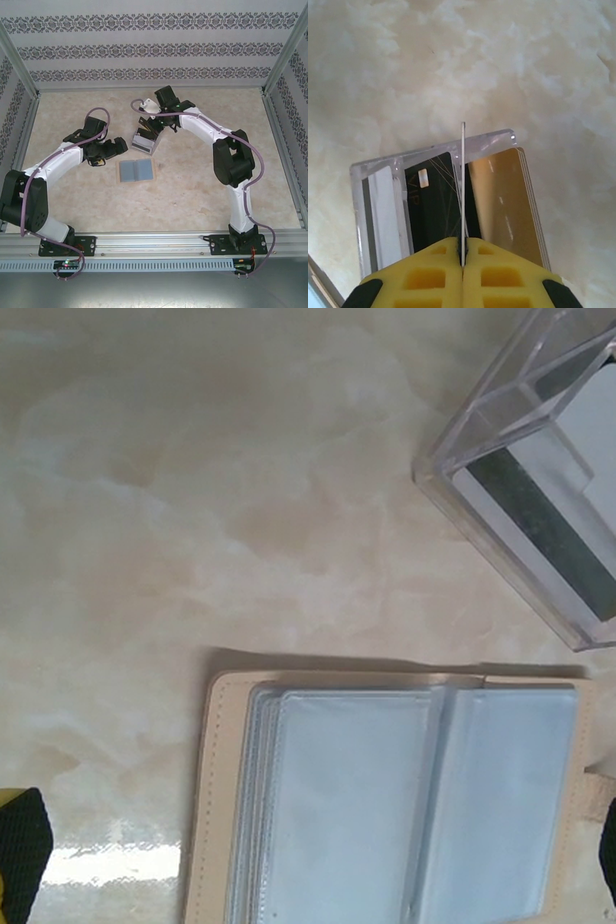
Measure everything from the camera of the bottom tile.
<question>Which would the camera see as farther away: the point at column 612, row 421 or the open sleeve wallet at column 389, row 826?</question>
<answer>the open sleeve wallet at column 389, row 826</answer>
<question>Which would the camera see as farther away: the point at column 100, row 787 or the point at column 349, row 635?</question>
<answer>the point at column 349, row 635</answer>
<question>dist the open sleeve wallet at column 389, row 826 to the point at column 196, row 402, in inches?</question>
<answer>5.9 inches</answer>
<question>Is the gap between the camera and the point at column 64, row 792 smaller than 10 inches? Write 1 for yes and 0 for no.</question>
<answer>1</answer>
